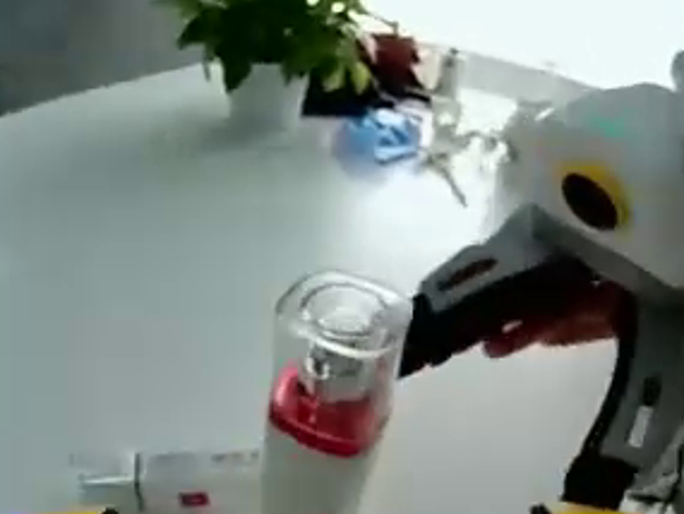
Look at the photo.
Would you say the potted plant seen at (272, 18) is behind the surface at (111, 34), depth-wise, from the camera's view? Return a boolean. false
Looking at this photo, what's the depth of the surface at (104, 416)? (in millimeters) 297
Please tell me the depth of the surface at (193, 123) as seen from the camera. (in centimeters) 90.0
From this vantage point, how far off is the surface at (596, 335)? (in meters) 0.215
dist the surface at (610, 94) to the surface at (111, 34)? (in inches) 110.1
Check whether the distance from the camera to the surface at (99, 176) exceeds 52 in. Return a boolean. false
